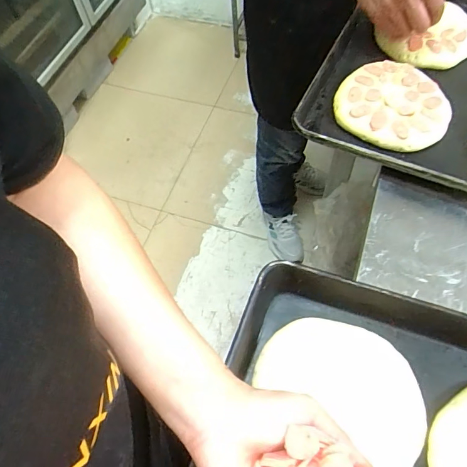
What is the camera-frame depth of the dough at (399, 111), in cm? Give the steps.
Edge pixels: (332, 108), (452, 108)
True span across the view ≈ 16.2 cm
Span in the image = 452 − 332 = 120 px
Focal length ≈ 390 px
Depth = focal length × true span ÷ span in the image = 390 × 16.2 ÷ 120 = 52.6 cm
